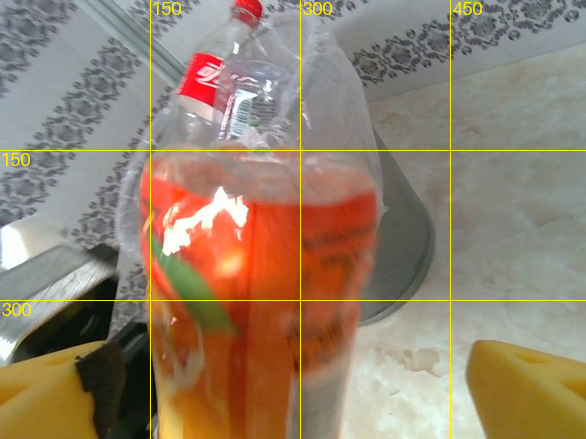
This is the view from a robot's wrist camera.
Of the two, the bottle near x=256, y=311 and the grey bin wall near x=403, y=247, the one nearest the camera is the bottle.
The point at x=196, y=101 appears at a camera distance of 13.6 in.
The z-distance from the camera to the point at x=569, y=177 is 14.7 in.
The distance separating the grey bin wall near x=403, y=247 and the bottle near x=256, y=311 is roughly 13.1 in.
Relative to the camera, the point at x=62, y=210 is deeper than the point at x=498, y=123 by 7.4 in.
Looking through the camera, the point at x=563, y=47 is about 17.9 in away.
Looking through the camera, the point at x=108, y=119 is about 27.7 in away.
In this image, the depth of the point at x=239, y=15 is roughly 14.7 in.
